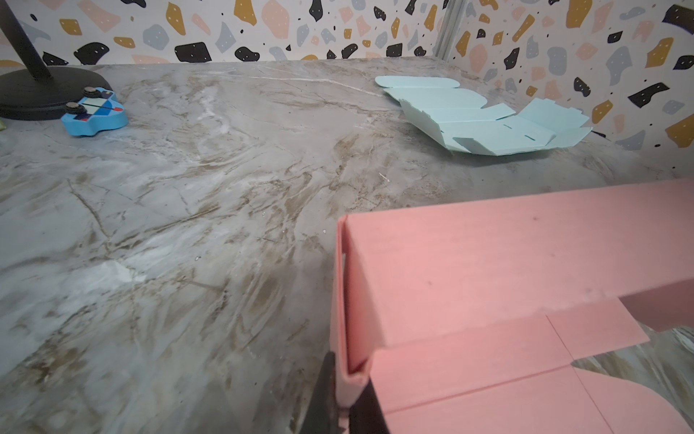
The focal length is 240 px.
Does reaching the blue toy at <95, 115> mean moving the hand left or right?
left
Please tell me how far I should go up or down in the gripper frame to center on the blue toy at <95, 115>.
72 millimeters up
